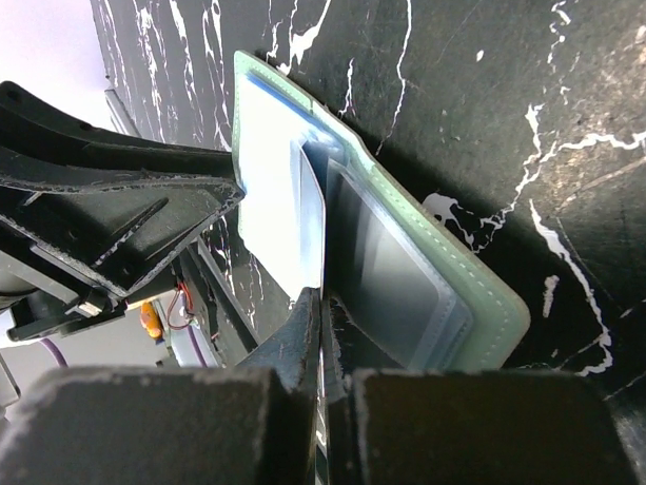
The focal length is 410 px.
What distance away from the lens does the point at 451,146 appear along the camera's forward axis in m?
0.102

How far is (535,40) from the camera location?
77 millimetres

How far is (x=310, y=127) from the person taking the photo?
14.5 cm

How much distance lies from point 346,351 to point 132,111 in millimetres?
460

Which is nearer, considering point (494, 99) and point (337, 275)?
point (494, 99)

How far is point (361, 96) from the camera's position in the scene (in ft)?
0.409

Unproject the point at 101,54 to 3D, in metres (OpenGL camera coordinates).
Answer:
(-0.294, 0.250, -0.549)

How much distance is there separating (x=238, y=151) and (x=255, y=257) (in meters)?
0.072

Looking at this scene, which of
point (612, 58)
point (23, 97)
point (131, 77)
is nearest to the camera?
point (612, 58)

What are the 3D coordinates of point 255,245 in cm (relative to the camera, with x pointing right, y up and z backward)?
(-3.8, -0.2, -23.3)

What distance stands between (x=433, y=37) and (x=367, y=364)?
76 millimetres

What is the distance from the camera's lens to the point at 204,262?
1.242ft

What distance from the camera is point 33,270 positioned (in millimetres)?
190

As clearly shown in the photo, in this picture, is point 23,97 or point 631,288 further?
point 23,97

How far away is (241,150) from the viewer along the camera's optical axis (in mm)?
202

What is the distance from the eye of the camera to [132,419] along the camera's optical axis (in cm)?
3.2

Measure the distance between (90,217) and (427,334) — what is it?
157 mm

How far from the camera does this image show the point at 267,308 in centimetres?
26.5

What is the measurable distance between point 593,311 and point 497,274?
2.3cm

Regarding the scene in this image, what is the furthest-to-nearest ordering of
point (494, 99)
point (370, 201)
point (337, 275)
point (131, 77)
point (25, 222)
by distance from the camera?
1. point (131, 77)
2. point (25, 222)
3. point (337, 275)
4. point (370, 201)
5. point (494, 99)

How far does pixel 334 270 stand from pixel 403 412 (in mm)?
124

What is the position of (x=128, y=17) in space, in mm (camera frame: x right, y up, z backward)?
(-163, 188, -345)

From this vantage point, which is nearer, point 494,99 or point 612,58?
point 612,58
